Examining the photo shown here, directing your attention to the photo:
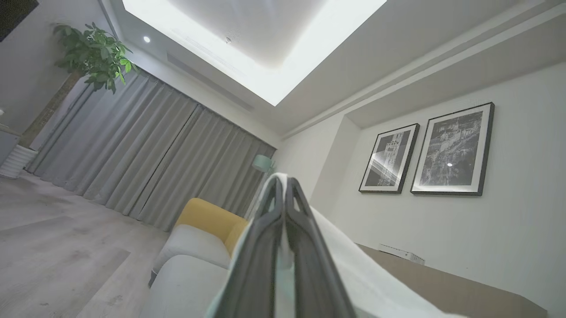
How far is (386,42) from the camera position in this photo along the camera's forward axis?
1716mm

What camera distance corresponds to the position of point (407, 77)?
175.6 centimetres

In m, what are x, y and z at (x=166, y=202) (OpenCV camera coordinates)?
(-1.792, 0.537, 3.294)

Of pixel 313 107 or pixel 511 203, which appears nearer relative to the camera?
pixel 511 203

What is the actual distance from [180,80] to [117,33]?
100.1 cm

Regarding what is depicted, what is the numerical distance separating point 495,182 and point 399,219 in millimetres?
567

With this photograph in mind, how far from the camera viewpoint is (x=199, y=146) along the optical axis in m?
3.570

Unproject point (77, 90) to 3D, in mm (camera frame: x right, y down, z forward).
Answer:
(-2877, -1088, 2891)

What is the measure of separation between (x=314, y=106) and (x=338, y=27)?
1077 mm

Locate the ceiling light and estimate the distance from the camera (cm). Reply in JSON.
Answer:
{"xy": [265, 44], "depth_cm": 244.5}

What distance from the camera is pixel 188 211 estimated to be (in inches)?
111.14

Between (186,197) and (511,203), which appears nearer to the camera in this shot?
(511,203)

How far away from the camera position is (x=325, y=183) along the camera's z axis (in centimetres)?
216.5

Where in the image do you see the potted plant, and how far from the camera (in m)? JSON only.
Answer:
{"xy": [94, 53], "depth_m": 2.292}

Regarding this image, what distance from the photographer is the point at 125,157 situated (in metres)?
3.107

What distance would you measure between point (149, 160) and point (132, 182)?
0.389m

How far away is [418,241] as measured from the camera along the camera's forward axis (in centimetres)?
126.7

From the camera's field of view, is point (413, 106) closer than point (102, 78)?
Yes

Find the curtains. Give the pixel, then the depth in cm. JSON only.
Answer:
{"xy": [146, 154], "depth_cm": 324.4}

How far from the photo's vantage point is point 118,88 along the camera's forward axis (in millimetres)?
3148
